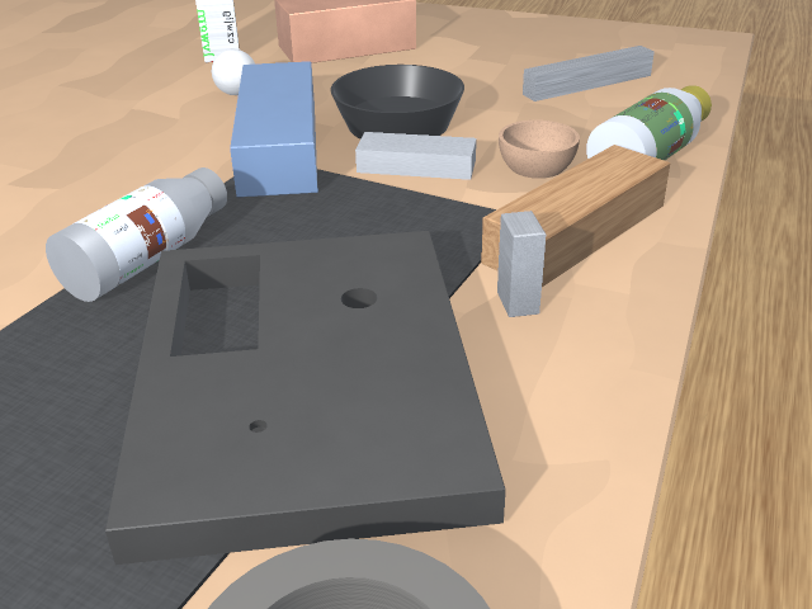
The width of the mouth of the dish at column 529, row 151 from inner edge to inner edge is 5 centimetres.
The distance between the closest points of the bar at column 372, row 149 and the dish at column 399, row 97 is 1 centimetre.
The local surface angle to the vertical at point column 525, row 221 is 90 degrees.
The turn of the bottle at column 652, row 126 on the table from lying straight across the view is 49 degrees.
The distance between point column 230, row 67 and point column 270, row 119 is 15 centimetres.
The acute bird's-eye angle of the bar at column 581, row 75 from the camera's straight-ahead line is 64 degrees.
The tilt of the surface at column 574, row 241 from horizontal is 90 degrees.
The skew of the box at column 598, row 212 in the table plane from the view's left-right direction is 46 degrees.
